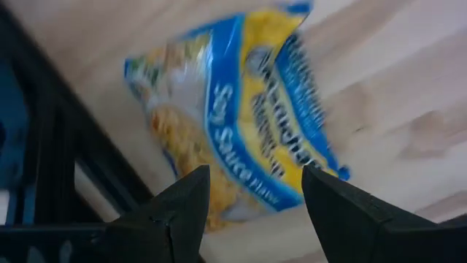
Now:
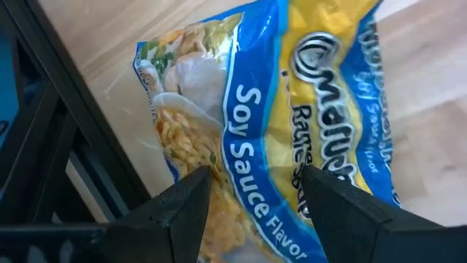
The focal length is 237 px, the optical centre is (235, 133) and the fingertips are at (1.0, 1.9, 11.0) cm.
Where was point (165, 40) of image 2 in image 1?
[151, 56]
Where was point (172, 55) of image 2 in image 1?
[160, 68]
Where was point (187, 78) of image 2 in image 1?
[176, 86]
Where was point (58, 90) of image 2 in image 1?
[55, 102]
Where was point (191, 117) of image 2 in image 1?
[181, 116]
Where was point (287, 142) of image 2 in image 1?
[253, 124]
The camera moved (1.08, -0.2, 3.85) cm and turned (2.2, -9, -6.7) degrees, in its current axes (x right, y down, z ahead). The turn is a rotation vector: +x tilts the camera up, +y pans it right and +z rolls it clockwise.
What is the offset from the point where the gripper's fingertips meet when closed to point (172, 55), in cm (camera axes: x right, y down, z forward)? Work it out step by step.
Same point in image 1: (160, 68)
Lens distortion: small
Corrected for the turn = (160, 68) rotated by (-2.2, 9, 6.7) degrees = (207, 74)
Shift in x = 207 - 172 = 35 px
Pixels from centre = 207 - 235 = -28 px
Depth = (focal length * move right - pixels from centre * move ahead) / shift = (237 * 1.08 - (-28) * 3.85) / 35 = (255.96 - (-107.8)) / 35 = 363.76 / 35 = 10.4 cm
Right of the camera = (x - centre x) * depth / focal length = (172 - 235) * 10.4 / 237 = -2.8 cm
Down from the camera = (y - centre y) * depth / focal length = (55 - 133) * 10.4 / 237 = -3.4 cm
From the fingertips = (right, down, depth) - fingertips = (-2.8, -3.4, 10.4) - (1.0, 1.9, 11.0) = (-3.8, -5.3, -0.6) cm
Between the fingers? no
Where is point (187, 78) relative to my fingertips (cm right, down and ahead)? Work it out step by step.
Same point in image 1: (176, 86)
Lens distortion: small
Corrected for the turn = (176, 86) rotated by (-2.2, 9, 6.7) degrees = (220, 92)
Shift in x = 220 - 187 = 33 px
Pixels from centre = 220 - 235 = -15 px
Depth = (focal length * move right - pixels from centre * move ahead) / shift = (237 * 1.08 - (-15) * 3.85) / 33 = (255.96 - (-57.75)) / 33 = 313.71 / 33 = 9.5 cm
Right of the camera = (x - centre x) * depth / focal length = (187 - 235) * 9.5 / 237 = -1.9 cm
Down from the camera = (y - centre y) * depth / focal length = (78 - 133) * 9.5 / 237 = -2.2 cm
From the fingertips = (right, down, depth) - fingertips = (-1.9, -2.2, 9.5) - (1.0, 1.9, 11.0) = (-2.9, -4.1, -1.5) cm
Between the fingers? no
